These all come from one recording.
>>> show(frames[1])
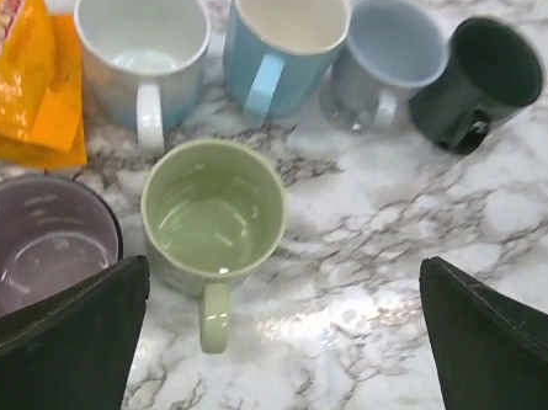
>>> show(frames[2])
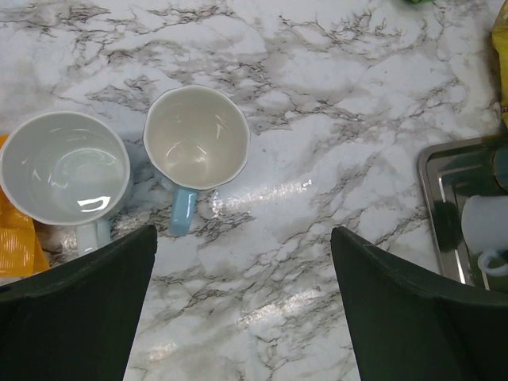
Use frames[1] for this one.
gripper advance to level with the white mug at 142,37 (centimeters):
27.2
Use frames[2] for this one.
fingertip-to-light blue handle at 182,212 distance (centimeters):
10.5
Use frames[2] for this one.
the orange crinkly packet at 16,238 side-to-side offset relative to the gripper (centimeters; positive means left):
+19.2
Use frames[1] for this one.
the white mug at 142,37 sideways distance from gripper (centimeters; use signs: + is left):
+12.3
